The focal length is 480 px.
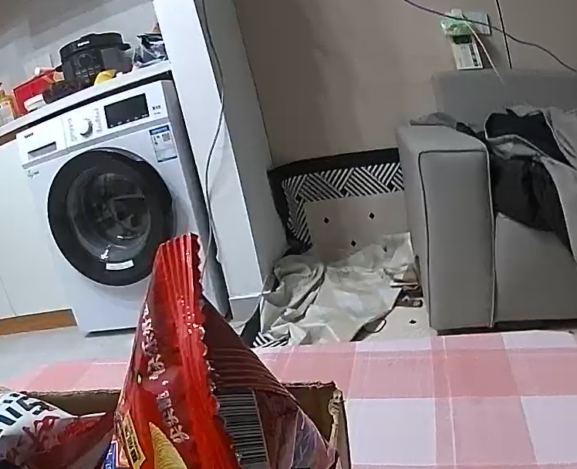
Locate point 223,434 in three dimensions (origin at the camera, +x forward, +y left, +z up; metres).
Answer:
(0.084, 0.012, -0.038)

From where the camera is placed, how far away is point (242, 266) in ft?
6.909

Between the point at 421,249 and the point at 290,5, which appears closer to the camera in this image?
the point at 421,249

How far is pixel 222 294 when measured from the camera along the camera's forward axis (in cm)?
212.4

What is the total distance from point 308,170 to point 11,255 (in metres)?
1.668

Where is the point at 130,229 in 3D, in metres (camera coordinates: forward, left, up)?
(2.082, 0.708, 0.042)

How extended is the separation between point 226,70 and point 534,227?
57.49 inches

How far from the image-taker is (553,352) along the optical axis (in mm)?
434

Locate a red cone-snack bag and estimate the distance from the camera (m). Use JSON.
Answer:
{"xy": [201, 450], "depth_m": 0.083}

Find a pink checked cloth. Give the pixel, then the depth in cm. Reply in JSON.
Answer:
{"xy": [537, 450], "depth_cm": 30.9}

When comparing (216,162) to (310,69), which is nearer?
(216,162)

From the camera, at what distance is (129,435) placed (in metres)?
0.090

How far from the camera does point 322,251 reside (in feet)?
8.422

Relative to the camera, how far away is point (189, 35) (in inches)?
74.62

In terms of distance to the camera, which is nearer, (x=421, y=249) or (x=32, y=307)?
(x=421, y=249)

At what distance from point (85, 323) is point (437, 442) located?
218.6 centimetres

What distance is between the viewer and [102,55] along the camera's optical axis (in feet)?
8.015

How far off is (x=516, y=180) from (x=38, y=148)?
1.996m

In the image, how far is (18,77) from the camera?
2713mm
